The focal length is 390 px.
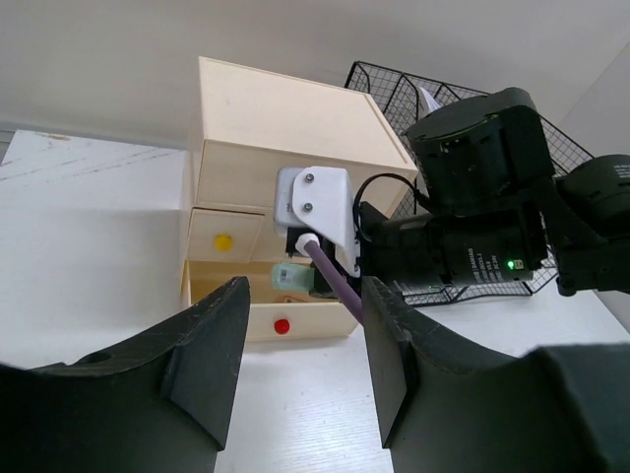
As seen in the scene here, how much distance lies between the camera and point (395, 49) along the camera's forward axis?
69.0 centimetres

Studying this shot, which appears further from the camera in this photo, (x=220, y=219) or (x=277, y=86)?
(x=277, y=86)

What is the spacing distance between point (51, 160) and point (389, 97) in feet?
1.907

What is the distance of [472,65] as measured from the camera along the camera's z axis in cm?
75.1

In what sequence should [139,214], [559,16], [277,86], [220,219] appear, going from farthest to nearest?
[559,16] > [139,214] > [277,86] > [220,219]

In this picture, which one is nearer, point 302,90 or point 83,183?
point 302,90

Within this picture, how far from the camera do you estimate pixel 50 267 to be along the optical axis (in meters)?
0.459

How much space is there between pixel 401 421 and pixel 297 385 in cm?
40.7

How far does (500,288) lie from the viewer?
732 millimetres

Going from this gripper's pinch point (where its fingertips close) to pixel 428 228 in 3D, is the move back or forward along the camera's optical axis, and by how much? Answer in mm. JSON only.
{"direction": "forward", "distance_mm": 109}

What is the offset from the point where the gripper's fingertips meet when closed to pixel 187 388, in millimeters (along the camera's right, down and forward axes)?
(-22, 15, -68)

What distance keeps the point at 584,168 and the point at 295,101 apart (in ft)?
0.999

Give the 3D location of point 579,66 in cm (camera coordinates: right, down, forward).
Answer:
(55.9, -37.5, 81.4)

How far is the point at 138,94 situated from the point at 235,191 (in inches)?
15.28

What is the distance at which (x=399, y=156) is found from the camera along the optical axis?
0.430m

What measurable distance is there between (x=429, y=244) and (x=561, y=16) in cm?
74.0

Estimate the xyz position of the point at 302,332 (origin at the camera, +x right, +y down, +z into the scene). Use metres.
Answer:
(-0.019, 0.117, 0.497)

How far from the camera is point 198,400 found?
89mm

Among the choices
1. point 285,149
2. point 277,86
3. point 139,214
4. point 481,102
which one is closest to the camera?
point 481,102

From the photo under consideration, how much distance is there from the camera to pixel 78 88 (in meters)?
0.608

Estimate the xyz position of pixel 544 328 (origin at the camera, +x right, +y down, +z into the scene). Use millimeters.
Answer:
(412, 157, 692)

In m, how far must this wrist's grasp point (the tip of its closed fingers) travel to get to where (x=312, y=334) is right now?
0.374

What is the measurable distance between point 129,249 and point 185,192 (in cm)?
12.0

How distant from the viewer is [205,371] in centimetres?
9.4

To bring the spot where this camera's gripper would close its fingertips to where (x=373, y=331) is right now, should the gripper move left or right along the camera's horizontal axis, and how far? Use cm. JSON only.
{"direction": "right", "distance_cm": 2.3}

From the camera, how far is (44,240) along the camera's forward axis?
18.95 inches
